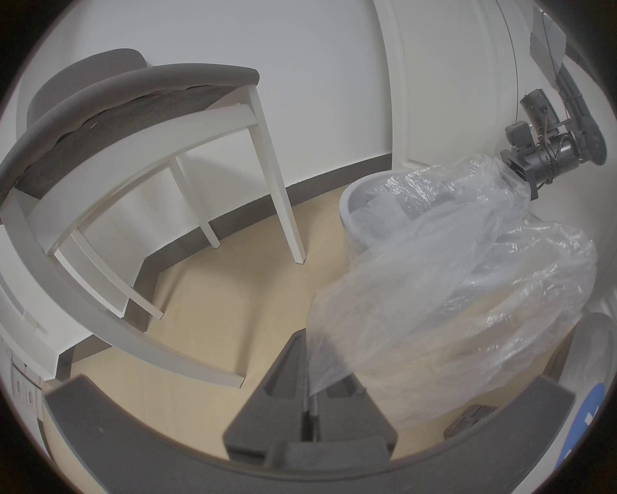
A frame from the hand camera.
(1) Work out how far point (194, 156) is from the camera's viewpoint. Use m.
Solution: About 0.446 meters.
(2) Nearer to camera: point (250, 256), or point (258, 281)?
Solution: Point (258, 281) sits closer.
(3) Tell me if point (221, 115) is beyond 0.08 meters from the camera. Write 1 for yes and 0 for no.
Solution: 1
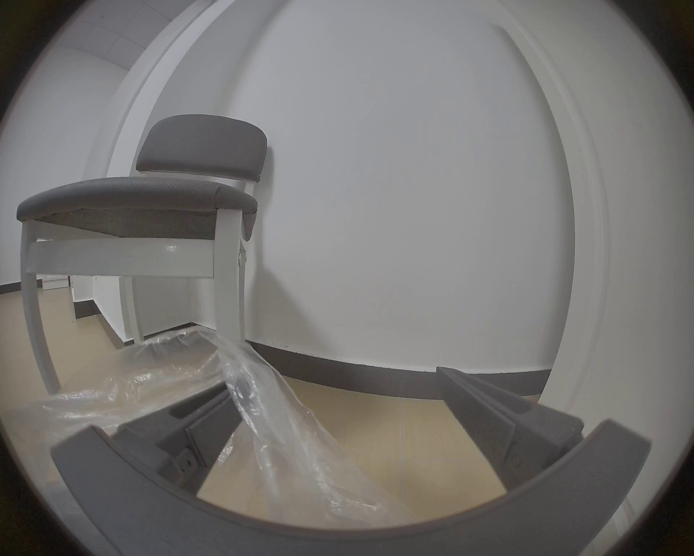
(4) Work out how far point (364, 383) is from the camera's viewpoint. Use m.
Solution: About 0.484 meters.
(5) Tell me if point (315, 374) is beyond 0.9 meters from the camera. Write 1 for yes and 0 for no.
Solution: 0
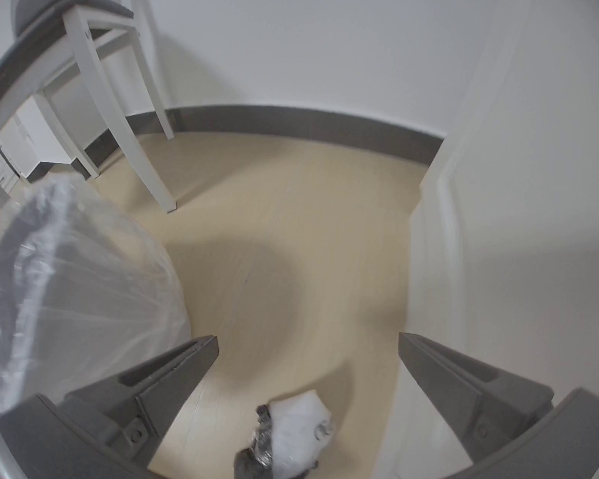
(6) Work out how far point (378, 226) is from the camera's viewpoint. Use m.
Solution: About 0.363 meters.
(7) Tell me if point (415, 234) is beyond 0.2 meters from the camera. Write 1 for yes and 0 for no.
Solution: 1
